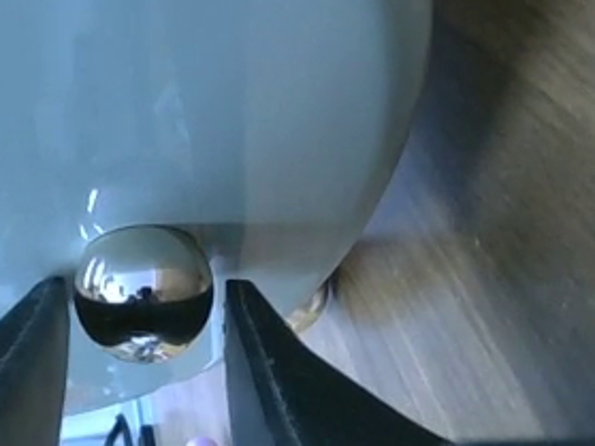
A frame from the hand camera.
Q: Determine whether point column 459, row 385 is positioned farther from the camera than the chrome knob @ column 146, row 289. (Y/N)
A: Y
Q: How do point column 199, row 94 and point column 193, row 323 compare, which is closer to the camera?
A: point column 199, row 94
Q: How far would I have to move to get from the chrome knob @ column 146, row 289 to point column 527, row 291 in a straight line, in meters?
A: 0.060 metres
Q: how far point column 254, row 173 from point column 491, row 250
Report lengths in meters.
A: 0.046 metres
